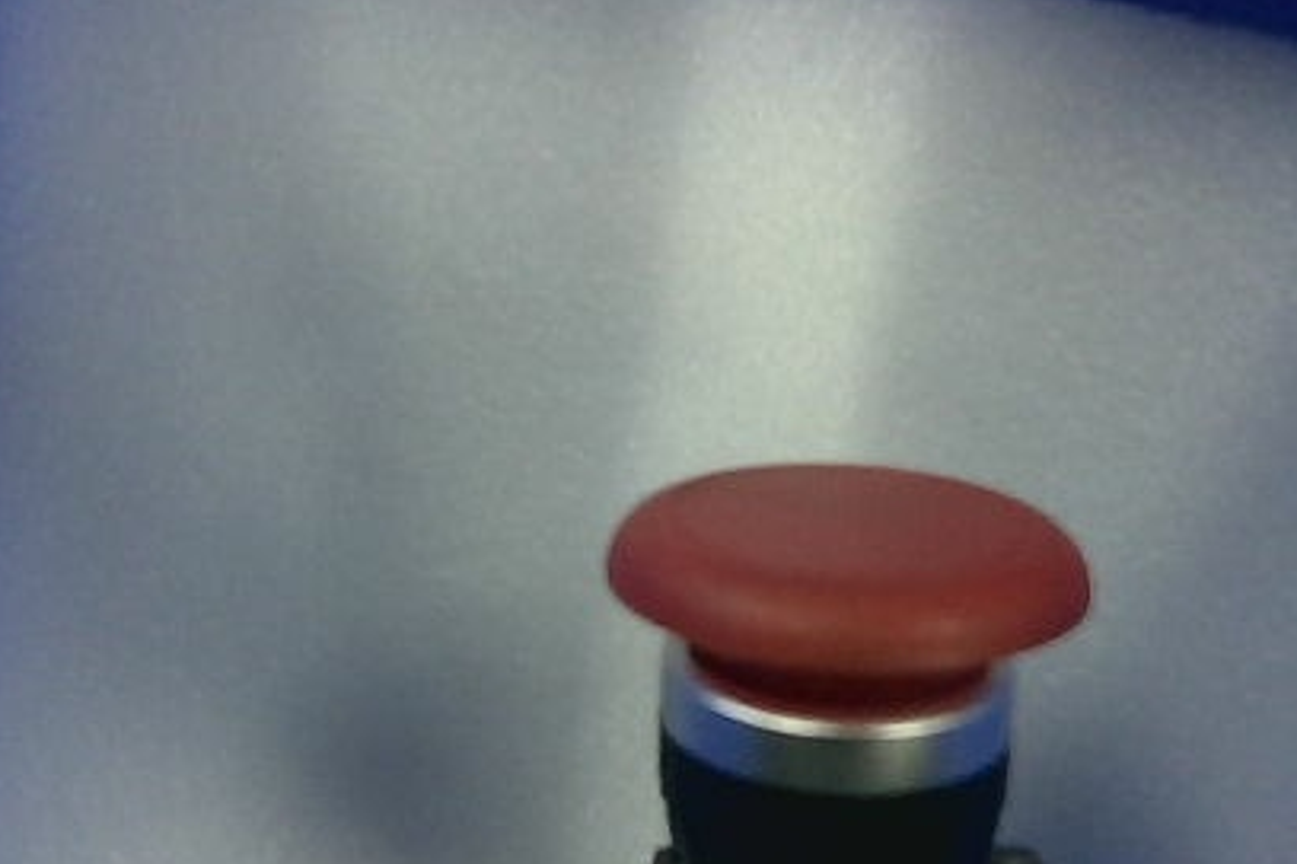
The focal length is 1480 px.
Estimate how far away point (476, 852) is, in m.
0.173
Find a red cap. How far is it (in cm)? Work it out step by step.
Location: (858, 591)
Edge pixels: (616, 591), (1088, 591)
Apparent size = 1088 - 616 = 472 px
True size ≈ 4.3 cm
Distance from the camera = focal length · true size / apparent size = 1480 · 4.3 / 472 = 13.5 cm
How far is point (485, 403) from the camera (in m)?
0.163
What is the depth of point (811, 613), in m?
0.122
